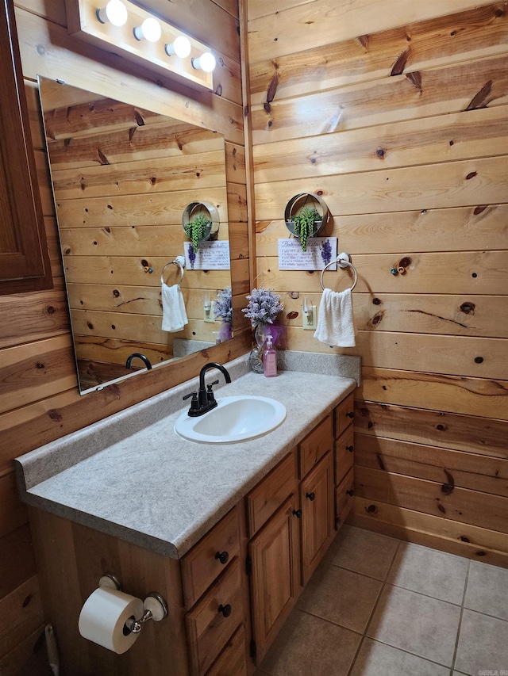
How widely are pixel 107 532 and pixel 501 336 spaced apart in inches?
60.7

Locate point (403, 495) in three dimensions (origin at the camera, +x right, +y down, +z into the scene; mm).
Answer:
(700, 739, 2033)

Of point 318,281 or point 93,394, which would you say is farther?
point 318,281

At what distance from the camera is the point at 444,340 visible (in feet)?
5.89

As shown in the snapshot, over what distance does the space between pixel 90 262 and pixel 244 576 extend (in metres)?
1.05

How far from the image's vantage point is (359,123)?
179cm

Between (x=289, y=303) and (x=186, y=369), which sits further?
(x=289, y=303)

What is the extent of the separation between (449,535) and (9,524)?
1.78m

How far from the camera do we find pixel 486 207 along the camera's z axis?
1633 millimetres

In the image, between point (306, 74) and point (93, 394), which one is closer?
point (93, 394)

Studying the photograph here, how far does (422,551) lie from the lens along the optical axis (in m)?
2.00

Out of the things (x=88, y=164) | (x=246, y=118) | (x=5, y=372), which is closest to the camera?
(x=5, y=372)

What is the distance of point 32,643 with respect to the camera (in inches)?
48.8

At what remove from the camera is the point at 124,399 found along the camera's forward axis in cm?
148

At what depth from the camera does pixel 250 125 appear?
2027 mm

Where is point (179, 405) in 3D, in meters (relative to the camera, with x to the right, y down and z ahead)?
(-0.29, 0.26, 1.68)

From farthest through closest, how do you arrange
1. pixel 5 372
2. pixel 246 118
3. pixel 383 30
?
pixel 246 118 > pixel 383 30 > pixel 5 372

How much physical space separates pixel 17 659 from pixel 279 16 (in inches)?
97.7

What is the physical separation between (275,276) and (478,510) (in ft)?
4.53

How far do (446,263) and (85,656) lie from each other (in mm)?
1792

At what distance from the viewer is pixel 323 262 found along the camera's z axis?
1.97 meters

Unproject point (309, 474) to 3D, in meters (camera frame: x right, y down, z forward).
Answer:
(0.21, 0.51, 1.61)

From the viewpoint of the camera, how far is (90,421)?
1.37 metres
